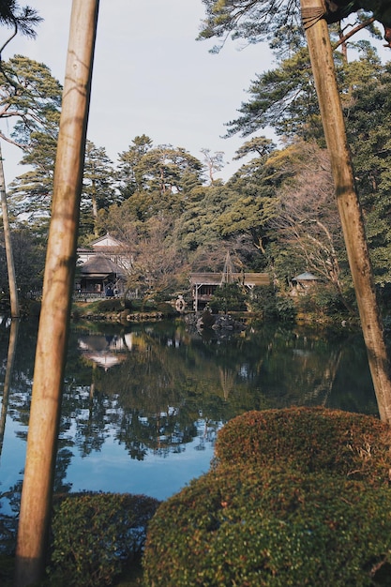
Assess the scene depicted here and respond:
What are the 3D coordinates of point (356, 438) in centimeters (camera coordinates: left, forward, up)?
(-118, 345, -106)

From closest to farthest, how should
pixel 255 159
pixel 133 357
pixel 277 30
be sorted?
pixel 277 30 → pixel 133 357 → pixel 255 159

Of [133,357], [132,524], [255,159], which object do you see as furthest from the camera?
[255,159]

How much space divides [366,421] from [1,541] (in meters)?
2.77

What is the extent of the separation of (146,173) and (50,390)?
143 feet

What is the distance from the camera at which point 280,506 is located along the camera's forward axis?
6.81 ft

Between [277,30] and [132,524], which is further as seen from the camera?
[277,30]

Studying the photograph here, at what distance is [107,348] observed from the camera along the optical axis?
1405 cm

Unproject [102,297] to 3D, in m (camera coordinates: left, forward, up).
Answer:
(5.86, 29.89, -0.27)

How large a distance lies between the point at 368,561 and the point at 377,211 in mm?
14653

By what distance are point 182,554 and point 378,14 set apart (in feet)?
15.0

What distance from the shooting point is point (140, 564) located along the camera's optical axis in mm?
2729

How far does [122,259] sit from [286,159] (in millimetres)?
11552

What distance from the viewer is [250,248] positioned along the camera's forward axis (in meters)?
29.9

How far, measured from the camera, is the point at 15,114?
1880 cm

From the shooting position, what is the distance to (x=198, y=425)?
662cm

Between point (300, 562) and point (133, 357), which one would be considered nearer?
point (300, 562)

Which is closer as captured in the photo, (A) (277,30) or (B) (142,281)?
(A) (277,30)

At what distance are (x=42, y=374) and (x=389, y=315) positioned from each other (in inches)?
742

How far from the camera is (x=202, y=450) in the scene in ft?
18.4

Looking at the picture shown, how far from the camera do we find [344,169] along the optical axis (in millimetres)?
3963

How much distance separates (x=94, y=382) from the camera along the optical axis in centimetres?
930

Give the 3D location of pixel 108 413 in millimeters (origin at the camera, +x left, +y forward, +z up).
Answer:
(1289, 7004, -1781)
